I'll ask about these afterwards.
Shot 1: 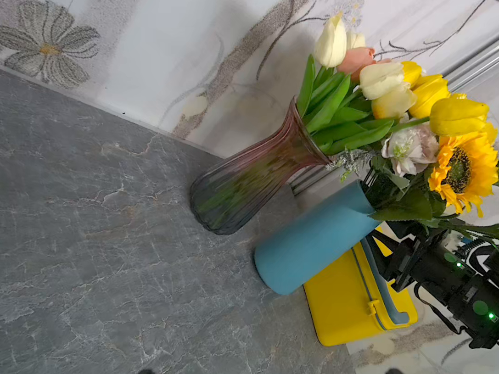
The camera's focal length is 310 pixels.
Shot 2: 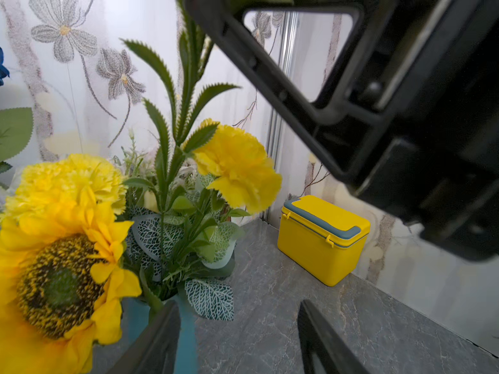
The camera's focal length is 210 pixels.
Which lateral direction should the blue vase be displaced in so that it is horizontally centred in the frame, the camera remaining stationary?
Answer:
right
